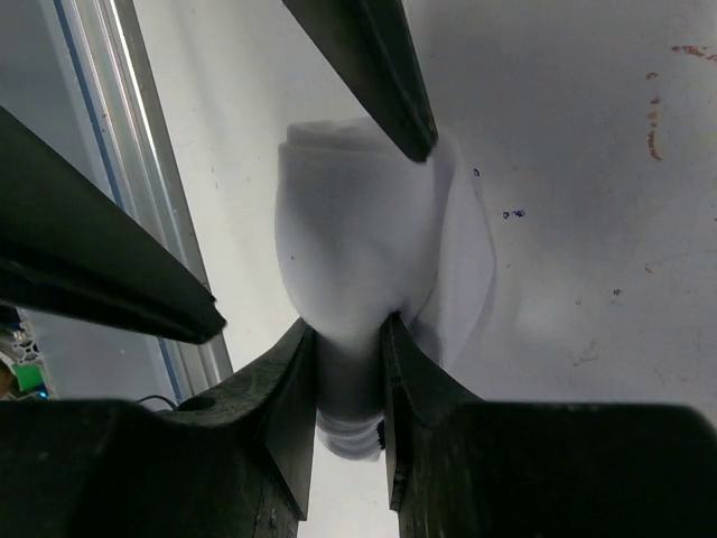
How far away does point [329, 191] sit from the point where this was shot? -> 4.5 inches
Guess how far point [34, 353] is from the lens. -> 23.7 inches
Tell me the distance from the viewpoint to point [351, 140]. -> 4.5 inches
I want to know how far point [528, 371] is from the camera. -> 5.3 inches
